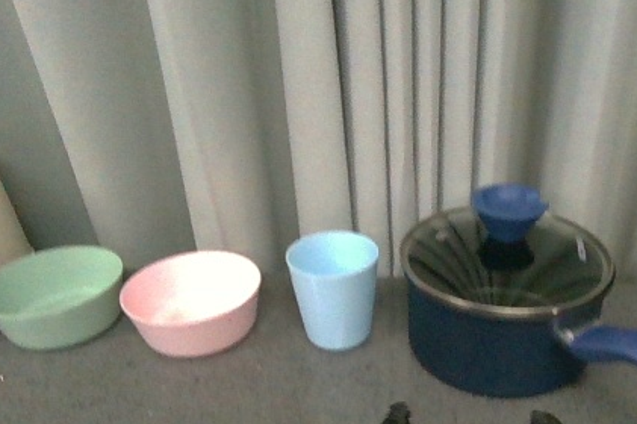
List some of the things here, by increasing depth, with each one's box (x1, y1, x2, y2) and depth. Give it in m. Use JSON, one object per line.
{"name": "light blue cup", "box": [286, 230, 378, 351], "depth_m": 0.551}
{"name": "pink bowl", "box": [120, 251, 260, 357], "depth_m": 0.571}

